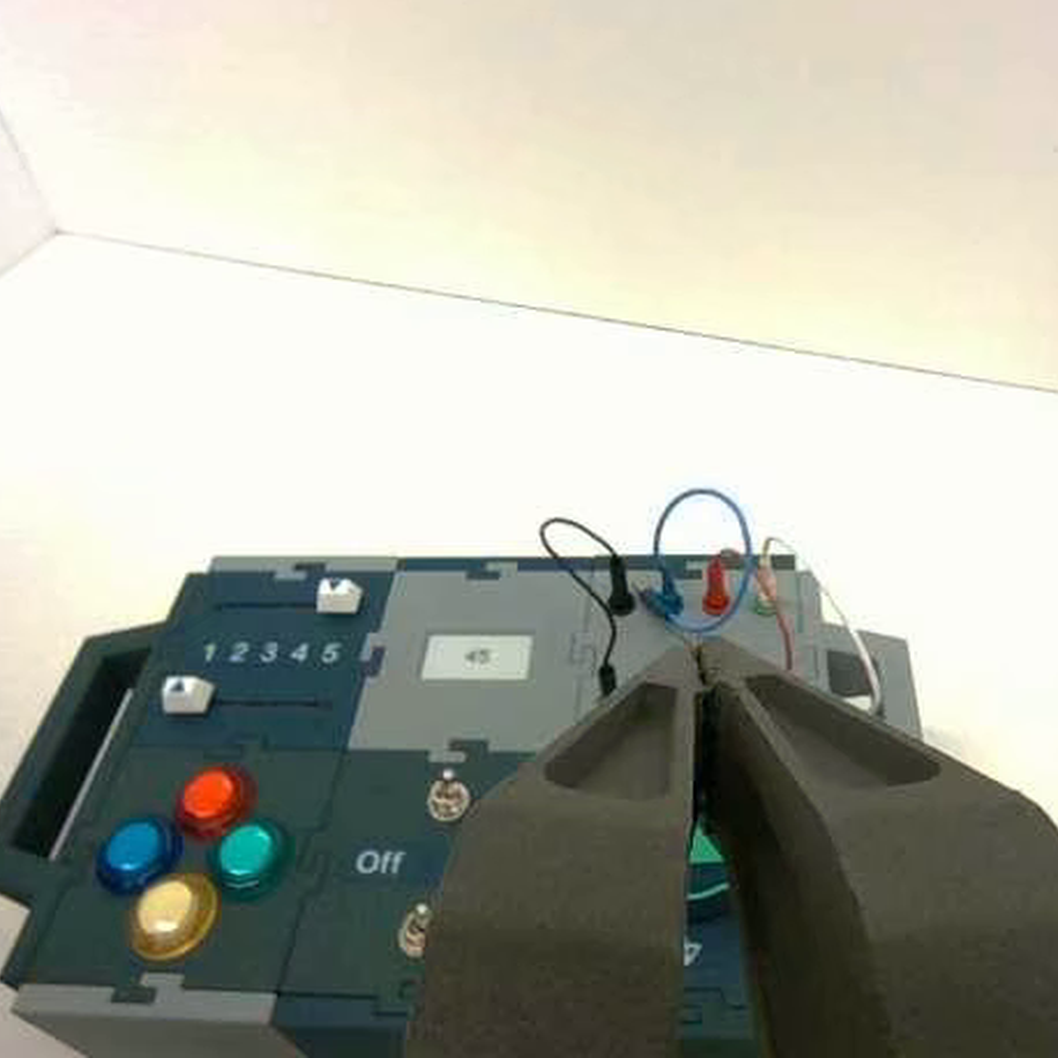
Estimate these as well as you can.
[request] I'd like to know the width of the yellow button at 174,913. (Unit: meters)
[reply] 0.030 meters
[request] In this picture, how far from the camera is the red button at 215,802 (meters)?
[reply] 0.400 meters
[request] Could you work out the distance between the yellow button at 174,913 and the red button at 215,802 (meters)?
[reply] 0.045 meters
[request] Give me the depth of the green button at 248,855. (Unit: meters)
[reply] 0.383 meters
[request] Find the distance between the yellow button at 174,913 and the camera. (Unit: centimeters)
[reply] 37.0 centimeters
